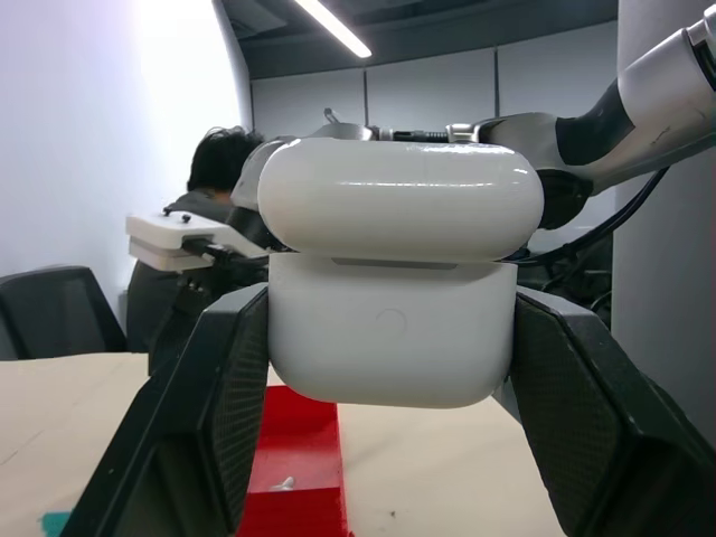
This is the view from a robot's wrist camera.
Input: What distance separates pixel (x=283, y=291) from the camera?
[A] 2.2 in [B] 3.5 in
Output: [B] 3.5 in
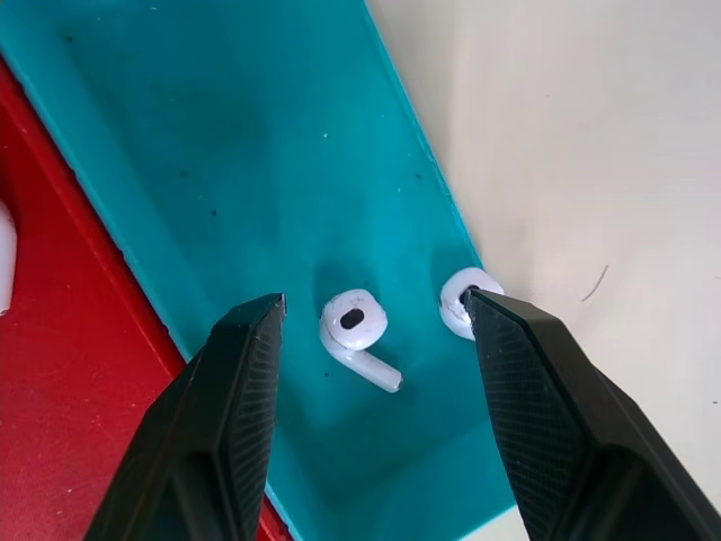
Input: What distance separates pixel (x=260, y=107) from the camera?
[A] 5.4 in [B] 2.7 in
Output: [A] 5.4 in
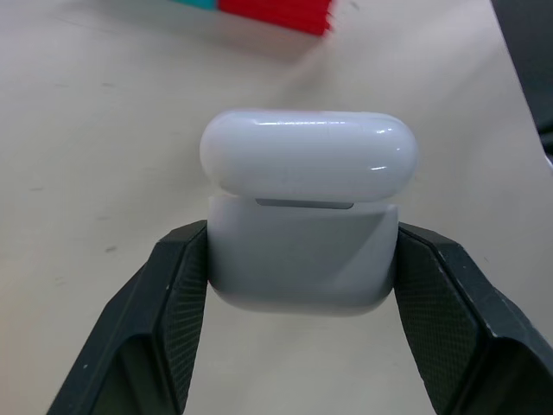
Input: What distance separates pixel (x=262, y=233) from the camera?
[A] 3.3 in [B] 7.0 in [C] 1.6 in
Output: [A] 3.3 in
